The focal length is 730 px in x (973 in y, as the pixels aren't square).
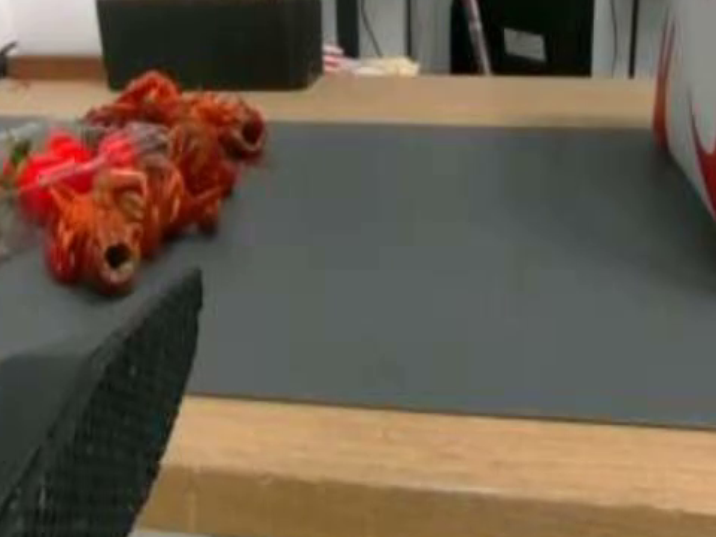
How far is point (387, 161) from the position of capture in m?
0.549

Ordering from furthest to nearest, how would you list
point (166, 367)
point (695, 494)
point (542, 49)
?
point (542, 49) → point (695, 494) → point (166, 367)

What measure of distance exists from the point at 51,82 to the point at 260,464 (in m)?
0.769

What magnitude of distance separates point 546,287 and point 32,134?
35.7 cm

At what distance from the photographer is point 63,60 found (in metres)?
0.931

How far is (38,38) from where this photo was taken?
0.940 meters

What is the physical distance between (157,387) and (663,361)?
227mm

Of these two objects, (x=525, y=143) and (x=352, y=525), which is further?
(x=525, y=143)

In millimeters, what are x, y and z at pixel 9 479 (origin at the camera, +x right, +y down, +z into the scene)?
(-36, 17, 80)

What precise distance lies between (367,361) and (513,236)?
0.143 meters

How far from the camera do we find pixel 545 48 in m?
2.615

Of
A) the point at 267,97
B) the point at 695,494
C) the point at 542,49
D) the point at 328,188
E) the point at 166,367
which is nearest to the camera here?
the point at 166,367

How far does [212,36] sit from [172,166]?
0.380 m

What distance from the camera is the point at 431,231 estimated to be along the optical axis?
16.57 inches

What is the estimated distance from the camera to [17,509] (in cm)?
7.9

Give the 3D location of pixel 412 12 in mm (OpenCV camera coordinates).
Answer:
(154, -527, 1985)

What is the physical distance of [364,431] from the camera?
0.856ft

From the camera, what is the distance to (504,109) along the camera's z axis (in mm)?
681

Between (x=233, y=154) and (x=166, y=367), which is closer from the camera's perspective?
(x=166, y=367)

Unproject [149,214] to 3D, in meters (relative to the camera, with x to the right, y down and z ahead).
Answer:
(-0.107, -0.021, 0.390)

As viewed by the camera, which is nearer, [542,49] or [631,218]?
[631,218]

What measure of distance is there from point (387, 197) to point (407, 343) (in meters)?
0.180

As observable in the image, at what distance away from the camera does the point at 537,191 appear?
0.467 m
